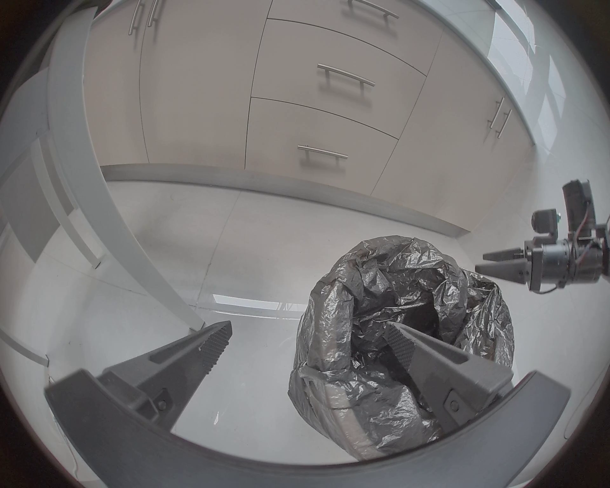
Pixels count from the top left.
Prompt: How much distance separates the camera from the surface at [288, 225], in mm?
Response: It's roughly 530 millimetres from the lens.

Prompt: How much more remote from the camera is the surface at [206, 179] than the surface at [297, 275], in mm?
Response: The surface at [206, 179] sits 141 millimetres further back.

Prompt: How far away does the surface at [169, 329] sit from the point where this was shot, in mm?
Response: I'd estimate 242 millimetres.

